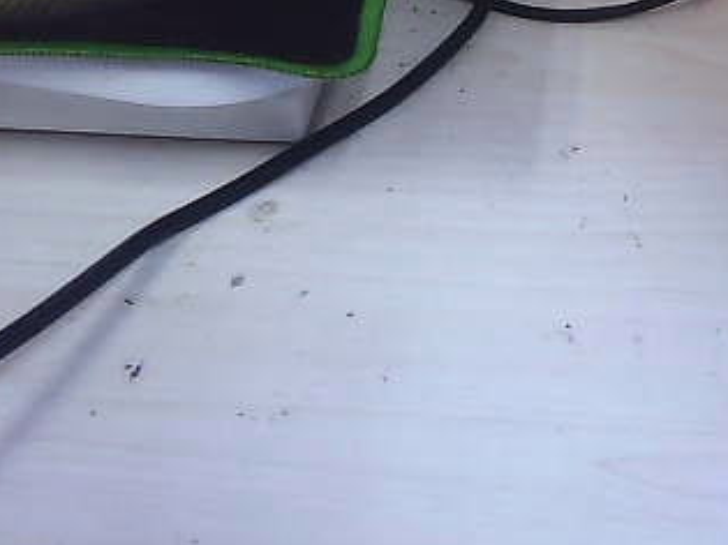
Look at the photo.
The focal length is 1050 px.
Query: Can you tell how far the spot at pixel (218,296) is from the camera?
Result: 30.8cm
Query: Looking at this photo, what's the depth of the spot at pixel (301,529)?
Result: 25.5cm
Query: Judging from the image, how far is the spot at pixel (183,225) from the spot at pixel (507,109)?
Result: 11.5cm
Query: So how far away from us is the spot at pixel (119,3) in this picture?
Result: 29.6cm
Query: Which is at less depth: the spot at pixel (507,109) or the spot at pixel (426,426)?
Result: the spot at pixel (426,426)
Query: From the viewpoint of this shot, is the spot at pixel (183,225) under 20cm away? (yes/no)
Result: no
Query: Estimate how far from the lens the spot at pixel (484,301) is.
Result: 29.8cm
